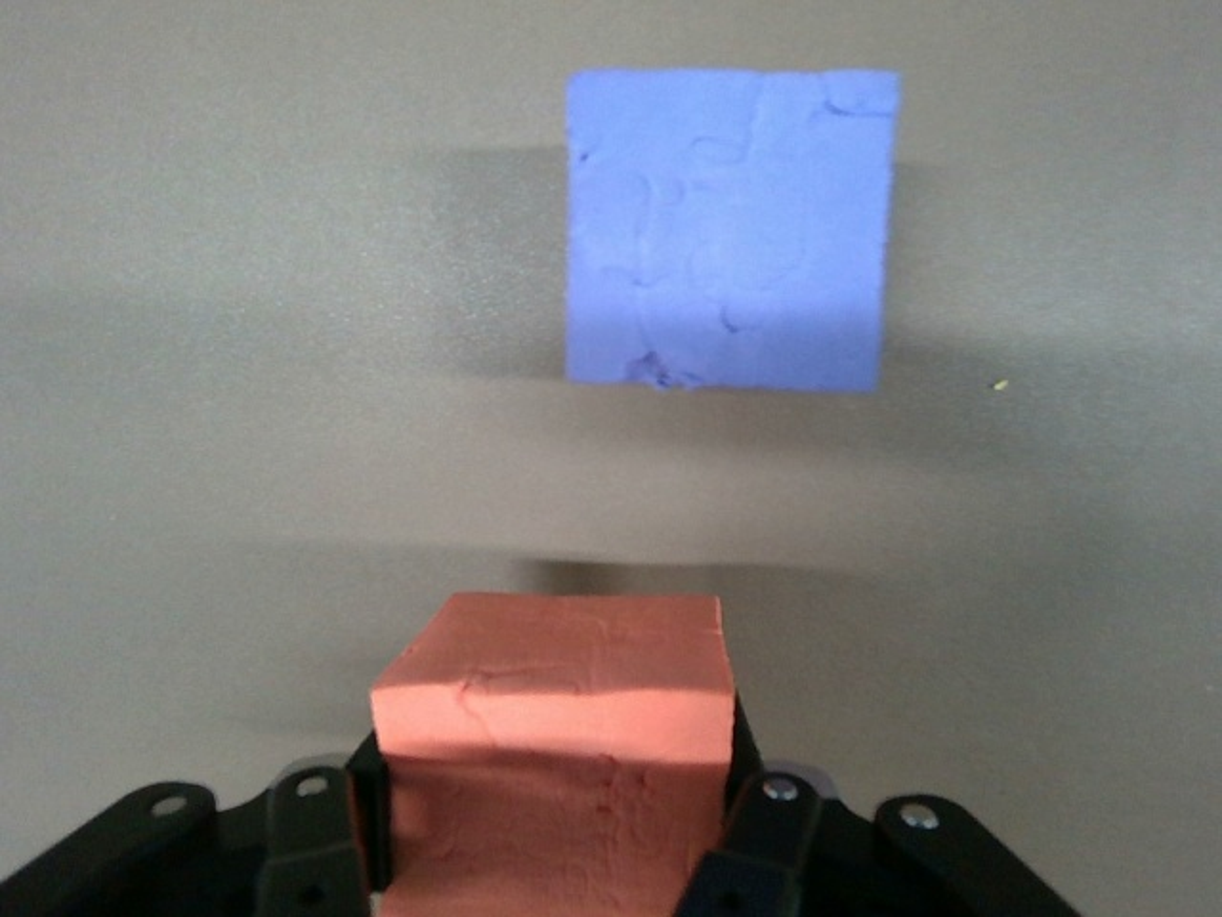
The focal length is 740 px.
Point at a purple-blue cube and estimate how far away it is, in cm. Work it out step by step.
Location: (732, 232)
Edge pixels: (568, 227), (887, 231)
Size in pixels = √((887 - 568)² + (231 - 227)²) = 319 px
True size ≈ 6.1 cm
Distance from the camera = focal length · true size / size in pixels = 740 · 6.1 / 319 = 14.2 cm
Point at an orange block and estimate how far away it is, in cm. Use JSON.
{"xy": [554, 755], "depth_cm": 12.1}
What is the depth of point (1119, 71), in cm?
18.6
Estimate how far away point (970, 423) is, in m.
0.204
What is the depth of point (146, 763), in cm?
23.6
